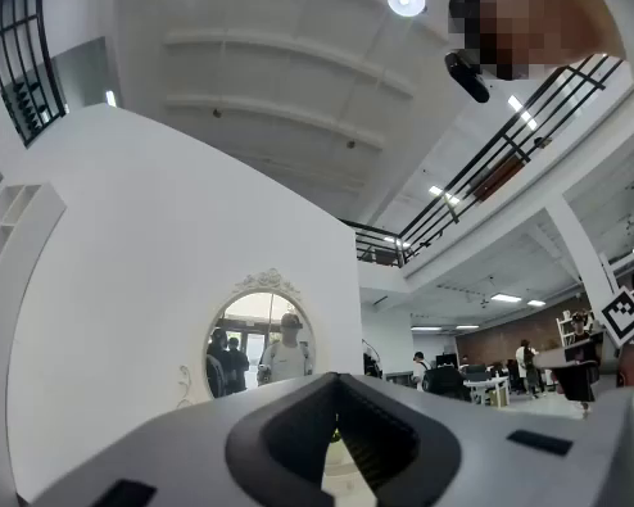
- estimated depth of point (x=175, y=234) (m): 0.88
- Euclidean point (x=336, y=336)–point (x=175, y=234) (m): 0.95
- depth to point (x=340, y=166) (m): 4.59
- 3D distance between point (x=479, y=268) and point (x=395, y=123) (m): 3.41
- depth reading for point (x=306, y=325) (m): 0.82
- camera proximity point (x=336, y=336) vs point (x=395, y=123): point (x=336, y=336)
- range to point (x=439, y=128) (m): 3.15
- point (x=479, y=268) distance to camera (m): 2.75
